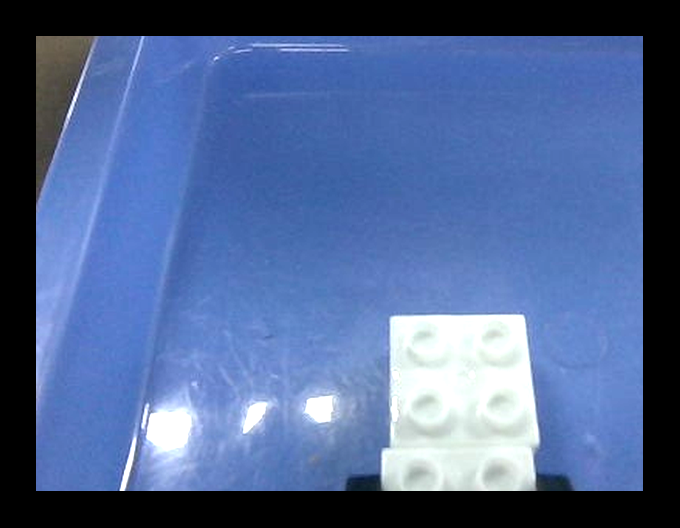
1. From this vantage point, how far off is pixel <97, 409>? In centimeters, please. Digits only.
17.5
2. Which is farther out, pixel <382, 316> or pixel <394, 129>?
pixel <394, 129>
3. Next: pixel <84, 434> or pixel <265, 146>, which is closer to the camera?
pixel <84, 434>
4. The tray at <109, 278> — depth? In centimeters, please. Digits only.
18.9
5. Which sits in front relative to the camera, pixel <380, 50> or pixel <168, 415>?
pixel <168, 415>
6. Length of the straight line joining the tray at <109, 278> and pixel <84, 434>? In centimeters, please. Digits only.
4.0
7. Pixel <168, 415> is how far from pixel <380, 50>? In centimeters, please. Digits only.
14.4
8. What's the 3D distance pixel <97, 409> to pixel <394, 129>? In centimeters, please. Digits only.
12.1
